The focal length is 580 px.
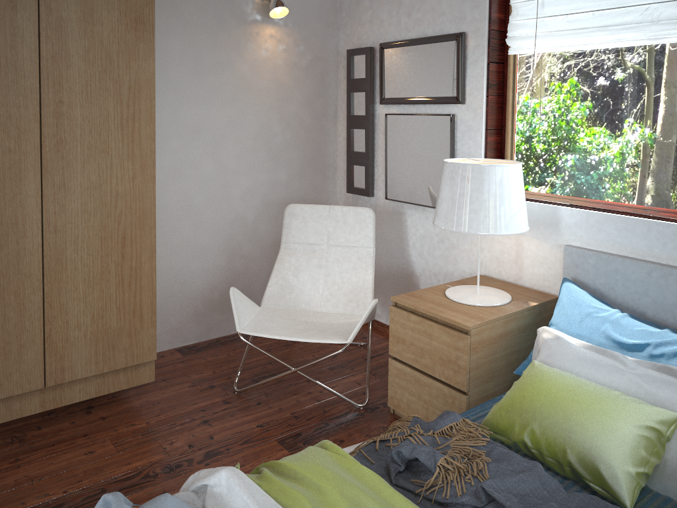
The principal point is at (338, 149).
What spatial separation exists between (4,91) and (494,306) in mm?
2055

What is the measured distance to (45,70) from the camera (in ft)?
7.09

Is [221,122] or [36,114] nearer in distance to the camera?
[36,114]

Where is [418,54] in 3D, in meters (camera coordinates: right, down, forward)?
(0.43, -0.51, 3.13)

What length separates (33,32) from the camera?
83.8 inches

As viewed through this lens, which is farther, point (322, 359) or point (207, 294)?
point (207, 294)

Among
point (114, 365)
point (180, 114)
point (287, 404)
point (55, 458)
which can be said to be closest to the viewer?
point (55, 458)

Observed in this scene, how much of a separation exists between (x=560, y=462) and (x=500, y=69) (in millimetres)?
1822

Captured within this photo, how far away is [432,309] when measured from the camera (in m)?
2.32

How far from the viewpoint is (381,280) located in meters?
3.47

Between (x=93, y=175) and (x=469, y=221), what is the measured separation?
1506 millimetres

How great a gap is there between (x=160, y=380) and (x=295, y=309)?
0.72m

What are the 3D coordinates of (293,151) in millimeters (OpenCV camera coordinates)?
(-276, 12, 3573)

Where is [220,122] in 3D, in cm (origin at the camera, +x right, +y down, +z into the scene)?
(-67, -15, 326)

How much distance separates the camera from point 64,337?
2253 millimetres

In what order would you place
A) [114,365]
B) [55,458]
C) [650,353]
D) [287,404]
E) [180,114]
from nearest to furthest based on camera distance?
[650,353] → [55,458] → [114,365] → [287,404] → [180,114]

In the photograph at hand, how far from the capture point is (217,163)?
326 centimetres

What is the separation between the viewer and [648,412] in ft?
5.20

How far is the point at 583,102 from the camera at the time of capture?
258 cm

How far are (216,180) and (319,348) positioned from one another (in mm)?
1100

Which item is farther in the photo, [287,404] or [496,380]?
[287,404]

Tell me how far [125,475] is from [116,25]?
168 cm

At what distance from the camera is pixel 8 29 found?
2.08 m
